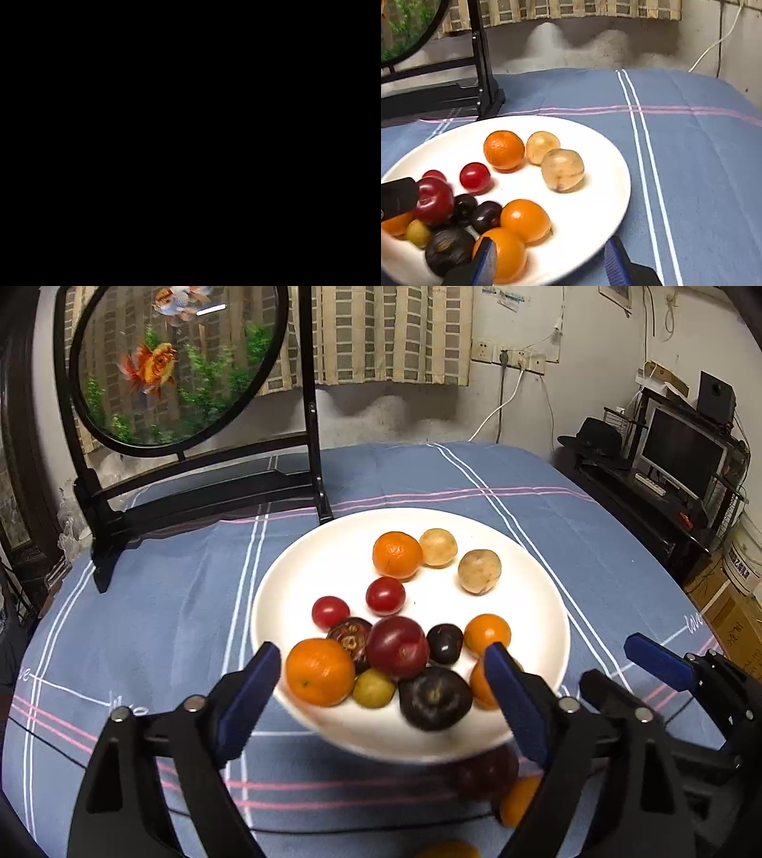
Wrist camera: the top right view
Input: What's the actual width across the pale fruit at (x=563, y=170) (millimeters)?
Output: 40
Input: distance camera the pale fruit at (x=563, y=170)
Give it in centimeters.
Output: 25.5
